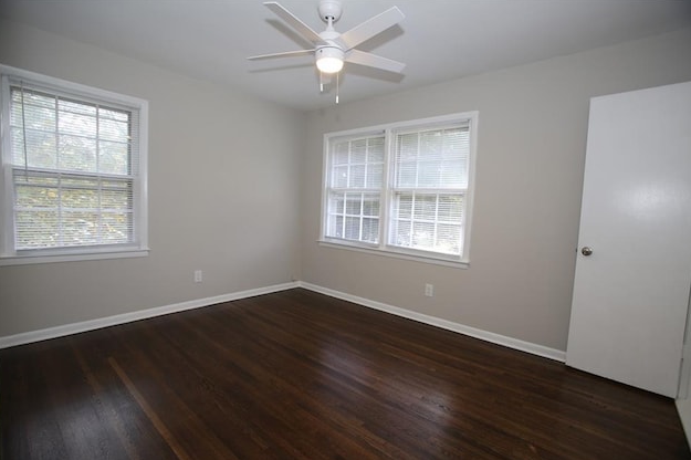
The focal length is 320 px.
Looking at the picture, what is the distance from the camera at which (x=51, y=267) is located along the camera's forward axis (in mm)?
2765

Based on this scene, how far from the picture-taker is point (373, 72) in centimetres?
319

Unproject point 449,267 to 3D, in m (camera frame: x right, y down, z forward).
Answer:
(1.08, 0.38, 3.34)

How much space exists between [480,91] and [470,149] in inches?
21.9

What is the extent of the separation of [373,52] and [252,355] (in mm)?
2705

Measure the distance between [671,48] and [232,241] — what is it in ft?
14.2

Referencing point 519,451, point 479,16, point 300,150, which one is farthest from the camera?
point 300,150

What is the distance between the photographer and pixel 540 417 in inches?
77.6

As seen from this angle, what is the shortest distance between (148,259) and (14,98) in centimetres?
165

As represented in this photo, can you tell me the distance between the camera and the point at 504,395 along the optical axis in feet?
7.19

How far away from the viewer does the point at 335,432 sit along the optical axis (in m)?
1.78

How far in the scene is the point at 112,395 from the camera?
80.2 inches

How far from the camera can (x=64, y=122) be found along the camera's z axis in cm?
281

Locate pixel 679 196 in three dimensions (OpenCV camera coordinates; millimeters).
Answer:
(2234, -226, 2142)

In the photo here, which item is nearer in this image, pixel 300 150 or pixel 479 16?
pixel 479 16

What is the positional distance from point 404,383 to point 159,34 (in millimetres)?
3304

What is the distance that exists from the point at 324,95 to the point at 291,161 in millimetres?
1089

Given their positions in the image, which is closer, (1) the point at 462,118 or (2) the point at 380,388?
(2) the point at 380,388

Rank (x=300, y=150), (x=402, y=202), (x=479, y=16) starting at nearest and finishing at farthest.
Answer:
(x=479, y=16)
(x=402, y=202)
(x=300, y=150)

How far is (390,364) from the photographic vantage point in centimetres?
257

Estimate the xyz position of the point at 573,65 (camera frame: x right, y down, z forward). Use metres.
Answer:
(1.86, -1.34, 2.62)

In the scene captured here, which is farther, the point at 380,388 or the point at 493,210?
the point at 493,210

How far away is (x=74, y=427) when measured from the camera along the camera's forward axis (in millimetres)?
1749
